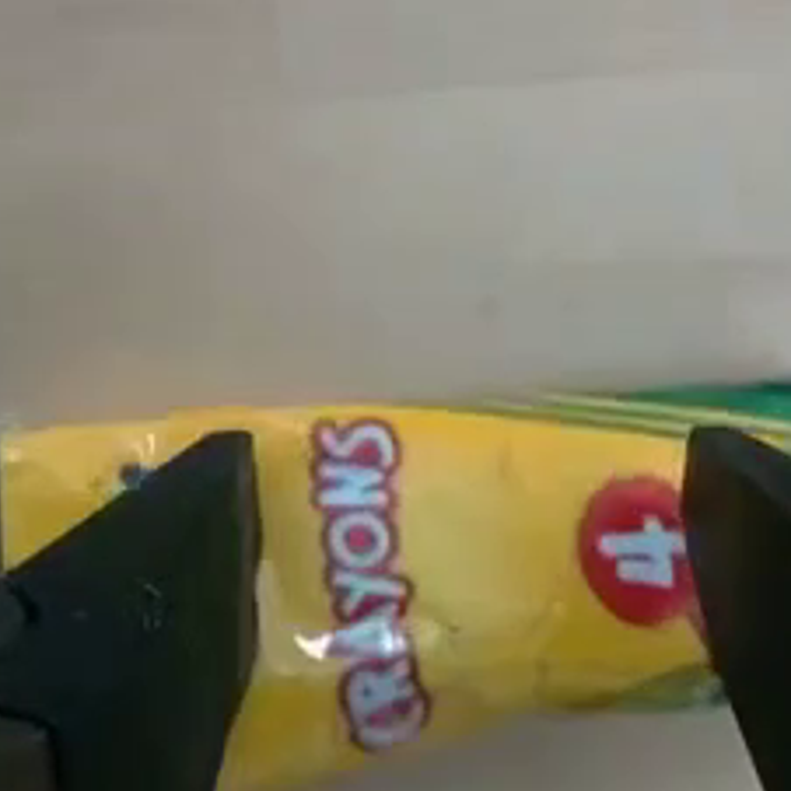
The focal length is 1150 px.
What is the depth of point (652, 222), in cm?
14.1
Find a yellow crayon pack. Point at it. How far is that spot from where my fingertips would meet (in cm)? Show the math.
Where the fingertips would meet: pixel (497, 494), depth ≈ 10.9 cm
Yellow crayon pack: pixel (446, 596), depth ≈ 11.3 cm
Ahead = object depth − fingertip depth = 11.3 − 10.9 = 0.4 cm
Right of the fingertips ≈ -0.5 cm
Down from the fingertips ≈ 1.1 cm
Straight-line distance = √(ahead² + right² + down²) = √(0.4² + (-0.5)² + 1.1²) = 1.3 cm
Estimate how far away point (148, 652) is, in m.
0.071
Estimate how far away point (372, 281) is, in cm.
13.1
